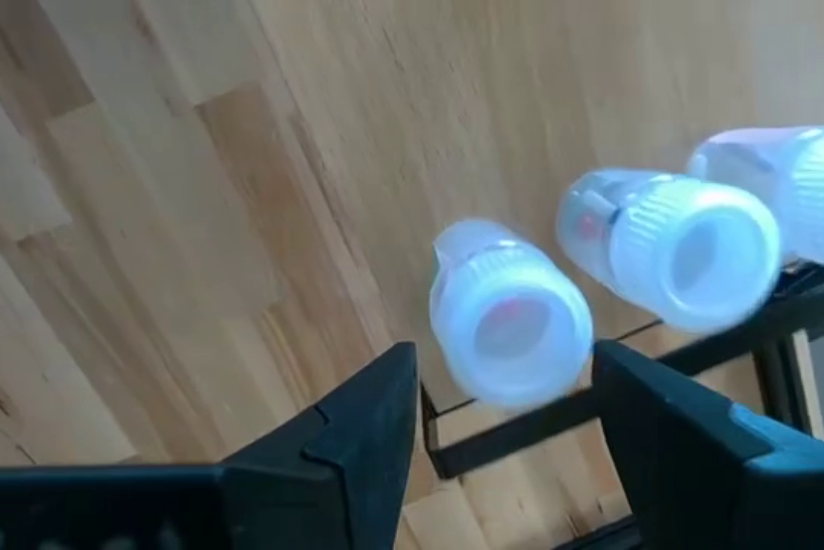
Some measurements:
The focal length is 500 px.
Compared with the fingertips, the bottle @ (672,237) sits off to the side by 1.3 in right.
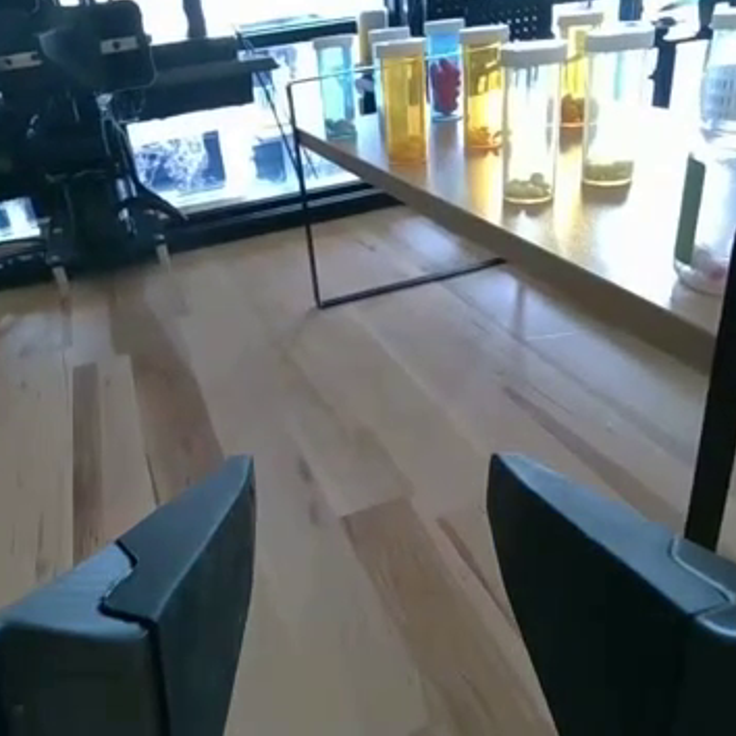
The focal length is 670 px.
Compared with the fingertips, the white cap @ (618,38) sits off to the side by 4.3 in right.
